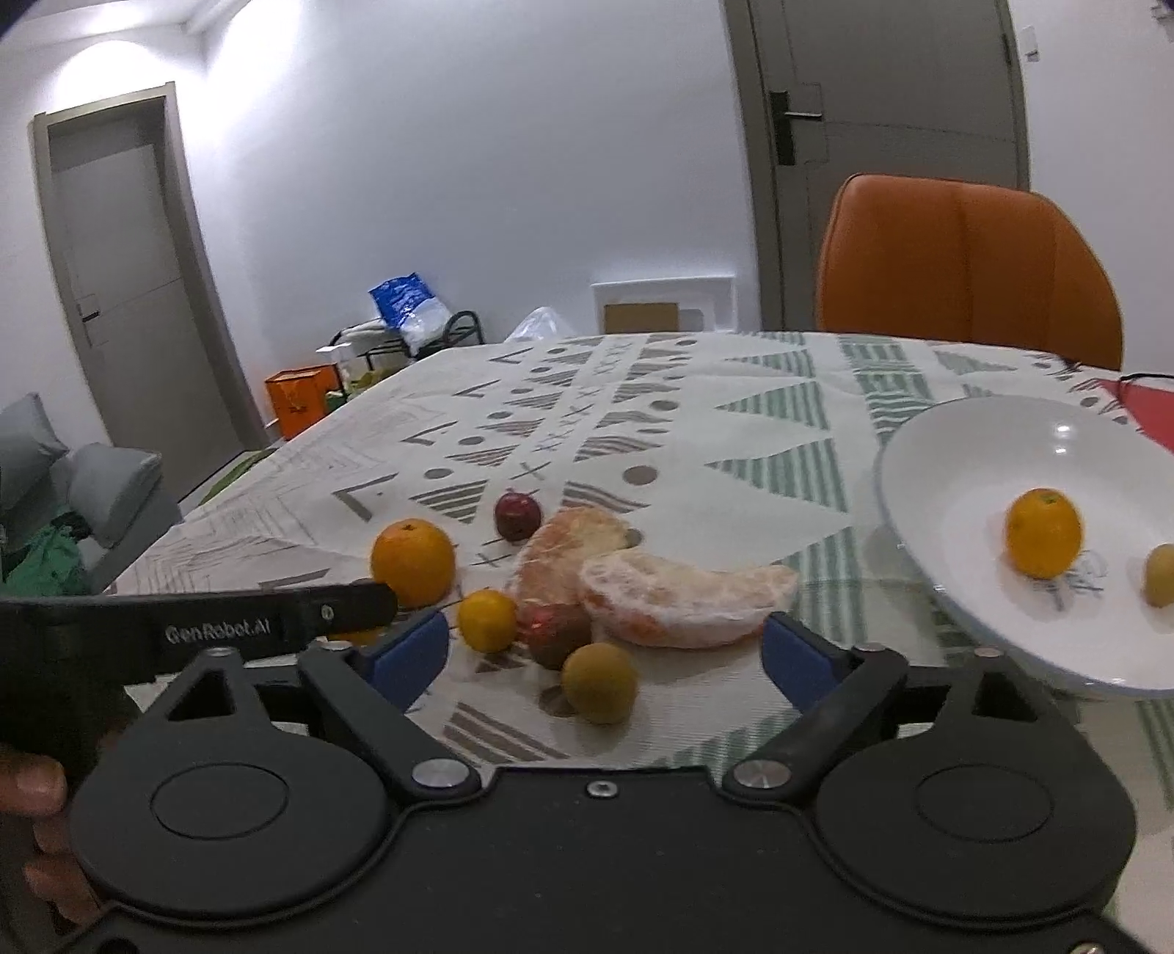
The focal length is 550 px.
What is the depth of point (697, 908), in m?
0.037
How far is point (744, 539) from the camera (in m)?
0.246
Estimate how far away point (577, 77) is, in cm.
136.9
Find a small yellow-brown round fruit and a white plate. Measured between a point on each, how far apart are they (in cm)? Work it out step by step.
Small yellow-brown round fruit: pixel (601, 680), depth ≈ 17.2 cm
White plate: pixel (952, 472), depth ≈ 23.4 cm
Difference in the image plane ≈ 18.8 cm
Depth difference = 23.4 - 17.2 = 6.2 cm
Straight-line distance = √(difference in the image plane² + depth difference²) = √(18.8² + 6.2²) = 19.8 cm
